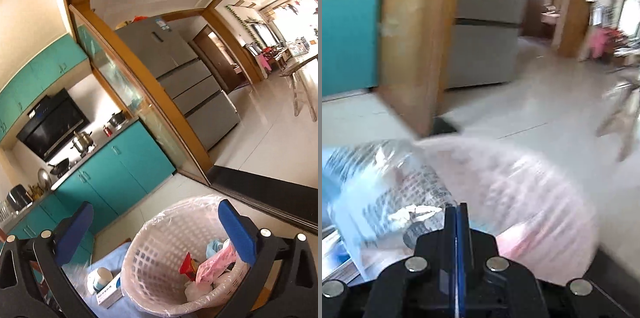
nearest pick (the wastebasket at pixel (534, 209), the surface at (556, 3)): the wastebasket at pixel (534, 209)
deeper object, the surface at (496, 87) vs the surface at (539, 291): the surface at (496, 87)
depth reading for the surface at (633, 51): 12 feet
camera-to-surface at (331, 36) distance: 4 feet
